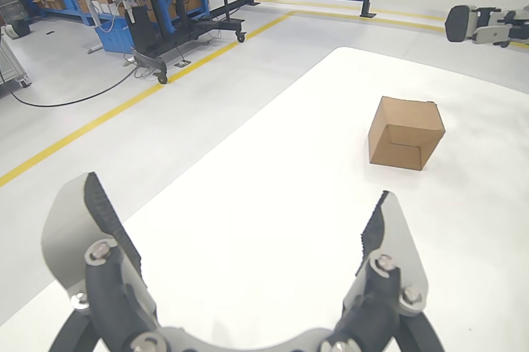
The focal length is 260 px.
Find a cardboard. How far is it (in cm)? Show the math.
Pixel: (405, 133)
Opposite edges: (401, 167), (411, 101)
Span in pixels = √((411 − 401)² + (167 − 101)²) = 67 px
Real span ≈ 10.5 cm
Depth = focal length × real span ÷ span in pixels = 260 × 10.5 ÷ 67 = 40.7 cm
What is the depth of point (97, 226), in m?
0.091
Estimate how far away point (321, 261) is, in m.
0.315
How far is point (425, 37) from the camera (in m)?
2.256
